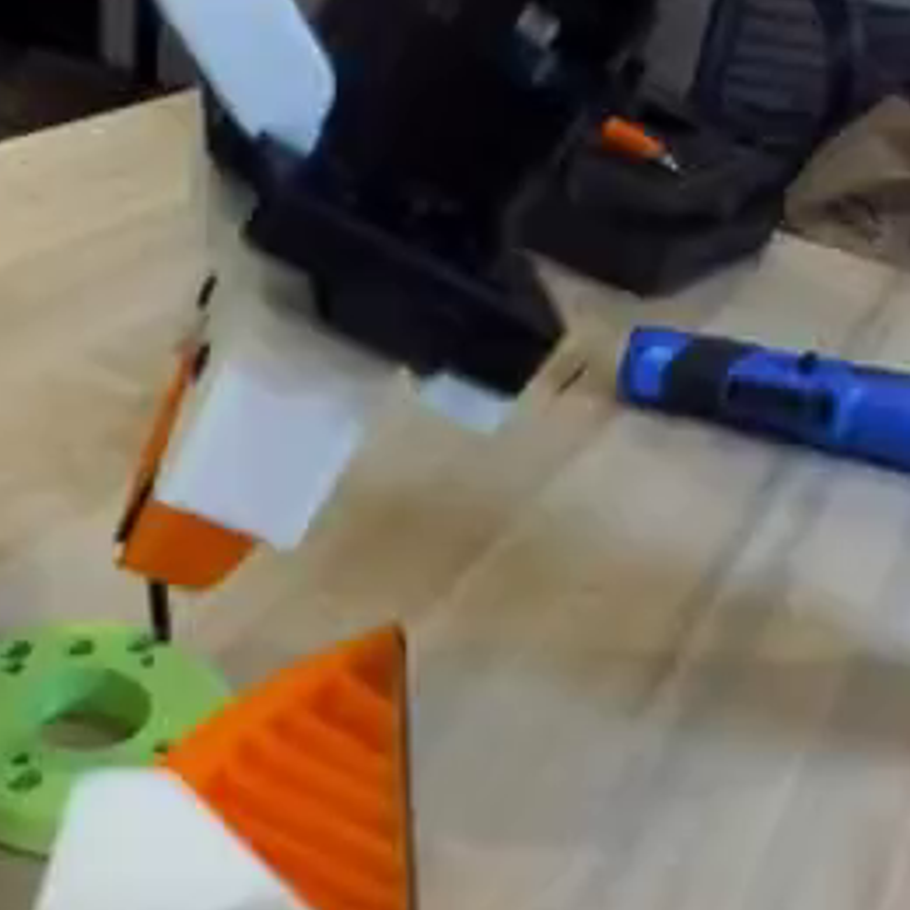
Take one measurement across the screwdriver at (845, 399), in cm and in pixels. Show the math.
Physical size ≈ 4.2 cm
Edges: (836, 450), (852, 364)
Size in pixels = √((852 - 836)² + (450 - 364)²) = 87 px
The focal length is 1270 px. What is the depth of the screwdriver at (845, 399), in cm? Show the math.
Distance from the camera = focal length · physical size / size in pixels = 1270 · 4.2 / 87 = 61.3 cm
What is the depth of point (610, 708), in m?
0.450
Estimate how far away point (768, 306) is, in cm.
79.7
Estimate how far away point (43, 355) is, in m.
0.600
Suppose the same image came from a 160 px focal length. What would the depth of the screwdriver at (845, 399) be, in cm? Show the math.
Distance from the camera = focal length · physical size / size in pixels = 160 · 4.2 / 87 = 7.7 cm
